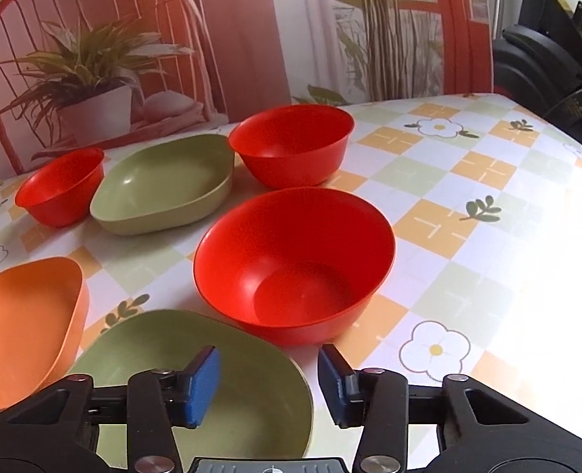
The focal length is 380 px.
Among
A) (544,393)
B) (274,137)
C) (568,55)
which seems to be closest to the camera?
(544,393)

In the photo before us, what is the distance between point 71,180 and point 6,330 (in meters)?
0.226

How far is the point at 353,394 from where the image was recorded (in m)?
0.092

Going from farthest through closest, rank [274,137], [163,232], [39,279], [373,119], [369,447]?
[373,119]
[274,137]
[163,232]
[39,279]
[369,447]

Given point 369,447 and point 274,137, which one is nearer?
point 369,447

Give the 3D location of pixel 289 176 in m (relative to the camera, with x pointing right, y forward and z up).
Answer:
(-0.001, 0.341, 0.054)

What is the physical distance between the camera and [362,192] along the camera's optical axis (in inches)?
14.11

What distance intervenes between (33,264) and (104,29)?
16.70 inches

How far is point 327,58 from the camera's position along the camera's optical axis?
61.4cm

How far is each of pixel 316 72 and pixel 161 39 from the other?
0.267 metres

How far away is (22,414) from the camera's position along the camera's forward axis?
0.061 m

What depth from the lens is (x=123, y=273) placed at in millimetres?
320

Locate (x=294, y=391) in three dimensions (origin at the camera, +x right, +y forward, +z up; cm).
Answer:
(0.3, 18.7, -8.0)

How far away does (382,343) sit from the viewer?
9.30 inches

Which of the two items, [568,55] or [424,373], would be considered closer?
[424,373]

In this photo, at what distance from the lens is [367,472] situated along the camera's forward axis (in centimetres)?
5.4

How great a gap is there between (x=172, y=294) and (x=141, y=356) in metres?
0.102

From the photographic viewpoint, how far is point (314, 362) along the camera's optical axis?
23.1 cm

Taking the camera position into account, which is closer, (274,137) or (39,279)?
(39,279)

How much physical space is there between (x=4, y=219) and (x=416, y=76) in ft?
2.380

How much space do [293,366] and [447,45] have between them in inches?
25.59

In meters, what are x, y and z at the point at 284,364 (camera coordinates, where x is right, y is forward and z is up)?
(-0.003, 0.196, -0.068)

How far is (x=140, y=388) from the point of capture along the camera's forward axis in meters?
0.080
